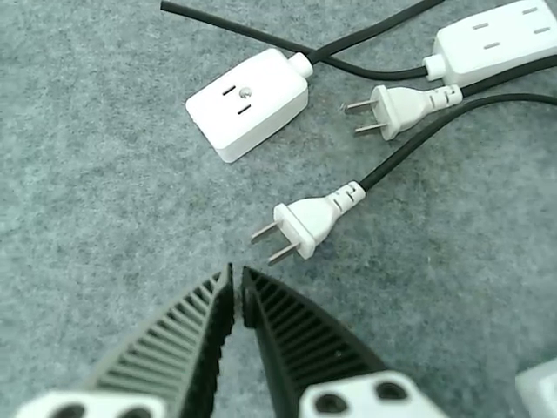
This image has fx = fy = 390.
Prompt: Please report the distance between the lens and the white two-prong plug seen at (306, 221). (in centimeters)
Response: 14.3cm

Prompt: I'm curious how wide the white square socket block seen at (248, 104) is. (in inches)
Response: 1.1in

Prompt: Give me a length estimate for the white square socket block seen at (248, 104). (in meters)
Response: 0.050m

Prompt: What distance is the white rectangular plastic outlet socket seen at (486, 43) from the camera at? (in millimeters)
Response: 157mm

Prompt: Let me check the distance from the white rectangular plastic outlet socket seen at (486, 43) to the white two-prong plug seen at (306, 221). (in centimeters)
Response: 10.1cm

